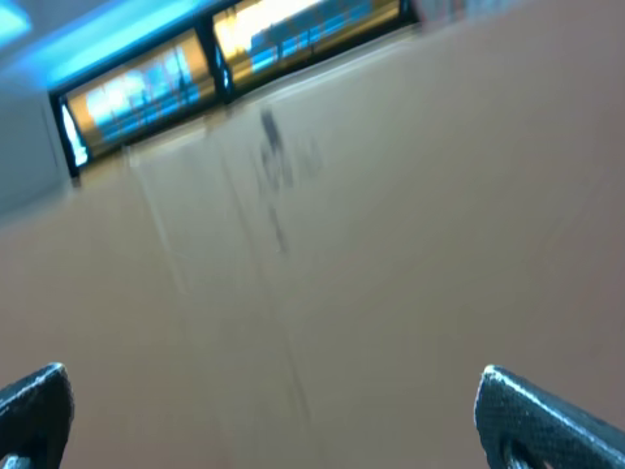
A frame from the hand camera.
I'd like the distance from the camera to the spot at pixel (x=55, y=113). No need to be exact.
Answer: about 2.7 m
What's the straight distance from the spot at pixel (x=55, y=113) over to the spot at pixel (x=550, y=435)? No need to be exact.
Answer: about 3.3 m
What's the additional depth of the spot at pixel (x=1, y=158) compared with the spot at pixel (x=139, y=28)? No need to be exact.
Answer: about 0.5 m
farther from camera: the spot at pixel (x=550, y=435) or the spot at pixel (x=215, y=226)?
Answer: the spot at pixel (x=215, y=226)
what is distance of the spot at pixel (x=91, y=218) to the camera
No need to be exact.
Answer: about 0.7 m
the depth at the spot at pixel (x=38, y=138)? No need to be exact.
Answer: about 2.7 m
